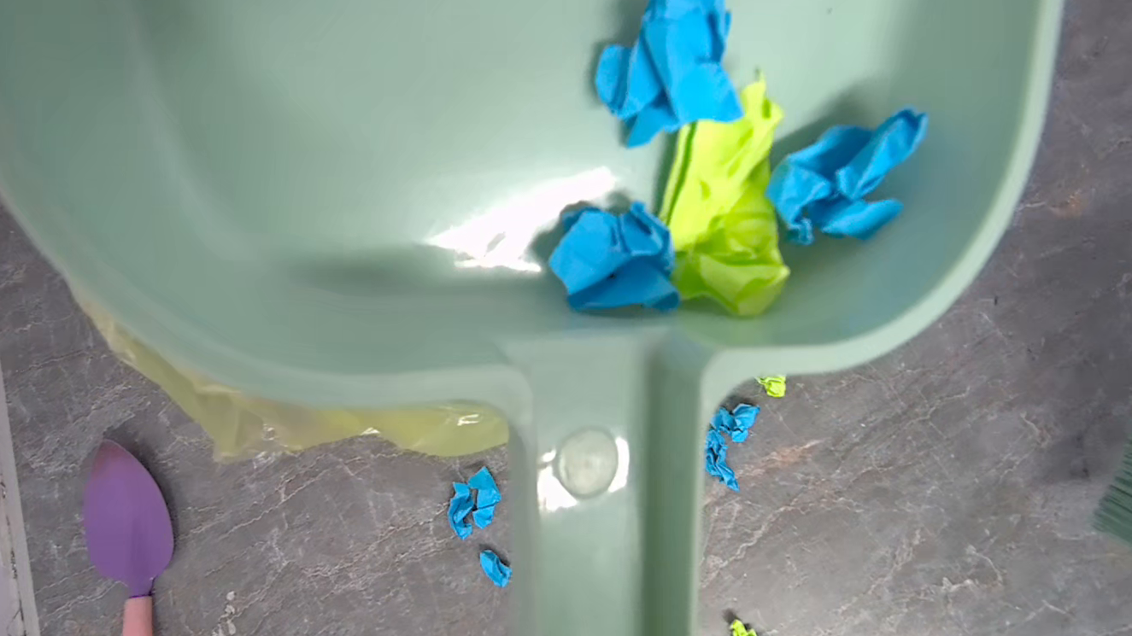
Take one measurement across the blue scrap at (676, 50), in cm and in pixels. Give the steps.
Physical size ≈ 2.2 cm
Edges: (599, 61), (725, 44)
Size in the image = √((725 − 599)² + (61 − 44)²) = 127 px
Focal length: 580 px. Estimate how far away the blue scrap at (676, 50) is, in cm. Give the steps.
Depth = focal length × physical size ÷ size in the image = 580 × 2.2 ÷ 127 = 10.0 cm
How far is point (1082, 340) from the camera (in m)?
0.37
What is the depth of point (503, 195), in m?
0.10
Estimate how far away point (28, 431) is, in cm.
46.6
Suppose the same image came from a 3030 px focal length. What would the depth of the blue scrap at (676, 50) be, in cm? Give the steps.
Depth = focal length × physical size ÷ size in the image = 3030 × 2.2 ÷ 127 = 52.5 cm
